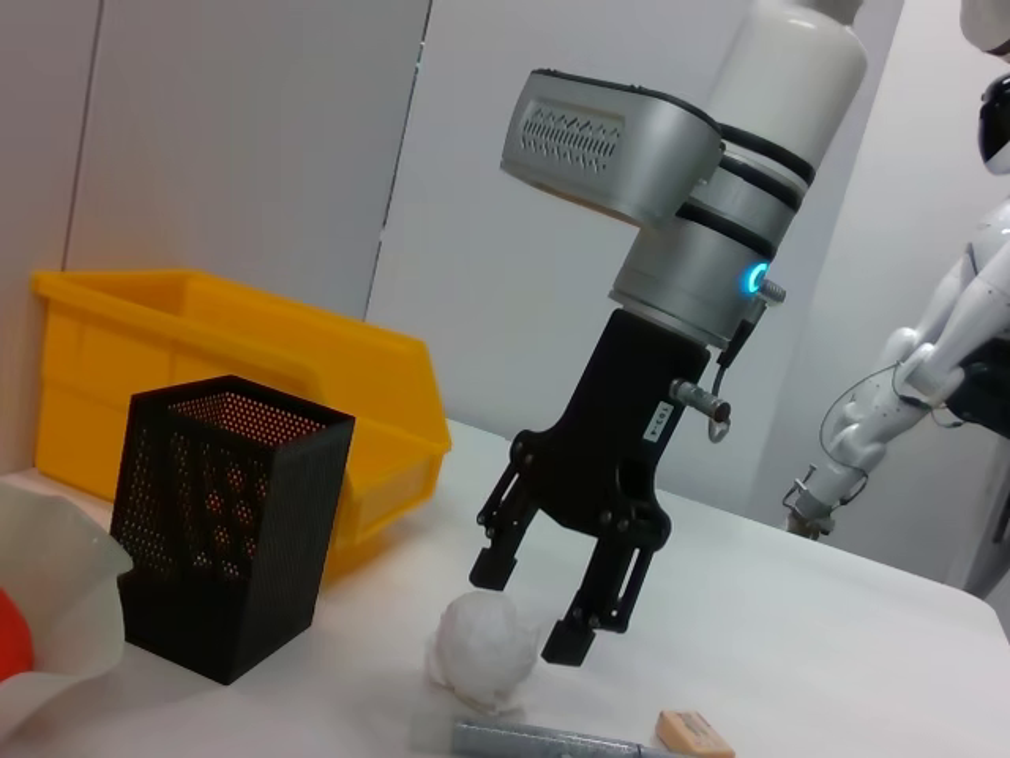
The length of the pen holder is about 5.3 in.
The true width of the pen holder is 3.8 in.
Depth comparison of the pen holder and the yellow bin: the farther is the yellow bin.
The distance from the yellow bin at pixel (145, 330) to the pen holder at pixel (232, 461) is 6.7 in.
